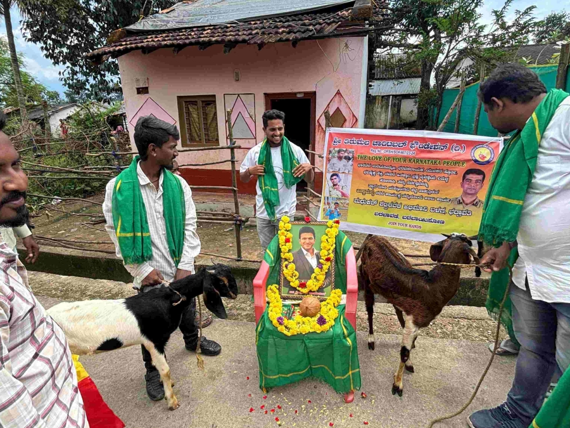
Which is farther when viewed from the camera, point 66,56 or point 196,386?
point 66,56

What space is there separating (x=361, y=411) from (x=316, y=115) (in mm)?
5311

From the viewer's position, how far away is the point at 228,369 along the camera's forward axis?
2831mm

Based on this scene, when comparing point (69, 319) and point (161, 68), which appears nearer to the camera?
point (69, 319)

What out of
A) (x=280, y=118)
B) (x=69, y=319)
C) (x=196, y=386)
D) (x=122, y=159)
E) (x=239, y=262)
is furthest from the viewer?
(x=122, y=159)

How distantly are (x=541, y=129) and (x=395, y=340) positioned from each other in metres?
2.23

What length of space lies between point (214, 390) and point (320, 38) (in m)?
5.80

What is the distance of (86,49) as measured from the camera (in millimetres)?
11956

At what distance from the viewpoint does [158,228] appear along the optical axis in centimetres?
240

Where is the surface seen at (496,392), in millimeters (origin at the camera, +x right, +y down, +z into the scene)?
(1621, 1364, 2517)

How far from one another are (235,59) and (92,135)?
5248 millimetres

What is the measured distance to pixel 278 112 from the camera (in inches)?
138

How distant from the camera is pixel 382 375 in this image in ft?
8.91

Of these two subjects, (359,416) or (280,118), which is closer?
(359,416)

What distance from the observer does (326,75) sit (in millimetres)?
6172

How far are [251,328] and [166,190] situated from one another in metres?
1.81

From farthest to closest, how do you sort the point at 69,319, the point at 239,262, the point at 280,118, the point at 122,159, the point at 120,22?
the point at 120,22 > the point at 122,159 > the point at 239,262 > the point at 280,118 > the point at 69,319

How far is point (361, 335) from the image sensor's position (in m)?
3.25

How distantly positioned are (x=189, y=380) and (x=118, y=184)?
1709 millimetres

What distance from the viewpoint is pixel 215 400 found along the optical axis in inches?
98.6

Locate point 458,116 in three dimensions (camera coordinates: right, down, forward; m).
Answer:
(2.77, -1.55, 5.26)

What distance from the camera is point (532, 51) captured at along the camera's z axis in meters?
14.9

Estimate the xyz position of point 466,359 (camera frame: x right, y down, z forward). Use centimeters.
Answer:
(158, 127, 286)
